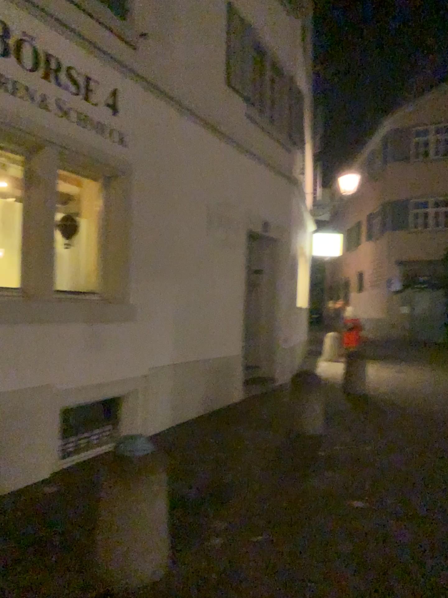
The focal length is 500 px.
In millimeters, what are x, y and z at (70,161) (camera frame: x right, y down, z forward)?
(-1283, -1099, 4195)

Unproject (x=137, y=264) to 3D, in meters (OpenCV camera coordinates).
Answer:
(-0.83, -0.28, 4.89)

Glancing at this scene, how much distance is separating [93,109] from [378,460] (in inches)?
161

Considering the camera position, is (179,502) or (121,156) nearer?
(179,502)

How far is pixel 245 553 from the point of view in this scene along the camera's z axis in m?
2.91

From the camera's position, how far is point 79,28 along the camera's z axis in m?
4.15

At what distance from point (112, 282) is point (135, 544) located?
266 cm

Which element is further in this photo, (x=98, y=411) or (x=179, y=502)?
(x=98, y=411)

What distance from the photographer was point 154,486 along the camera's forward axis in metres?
2.63

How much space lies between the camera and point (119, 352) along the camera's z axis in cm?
473

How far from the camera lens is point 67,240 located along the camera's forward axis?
456cm

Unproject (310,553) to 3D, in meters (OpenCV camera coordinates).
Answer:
(0.51, 1.54, 2.95)

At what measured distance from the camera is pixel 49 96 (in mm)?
3898

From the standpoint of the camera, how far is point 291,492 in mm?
3814

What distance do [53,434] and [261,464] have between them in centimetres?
178

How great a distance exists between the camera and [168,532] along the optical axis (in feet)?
9.41

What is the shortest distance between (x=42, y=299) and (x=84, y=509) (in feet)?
5.41

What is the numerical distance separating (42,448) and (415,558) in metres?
2.73

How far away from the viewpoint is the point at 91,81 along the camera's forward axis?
169 inches

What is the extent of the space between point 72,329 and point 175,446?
1572mm
